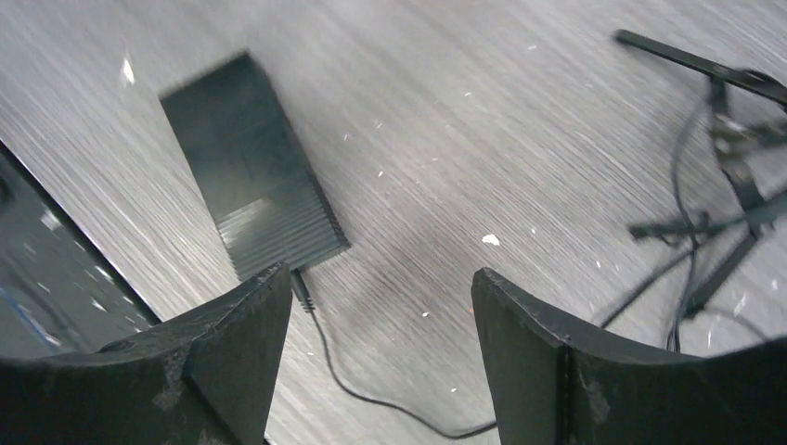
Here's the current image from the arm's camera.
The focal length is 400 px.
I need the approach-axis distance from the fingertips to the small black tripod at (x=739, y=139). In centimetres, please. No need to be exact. 7cm
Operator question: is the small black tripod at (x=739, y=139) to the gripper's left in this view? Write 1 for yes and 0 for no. 0
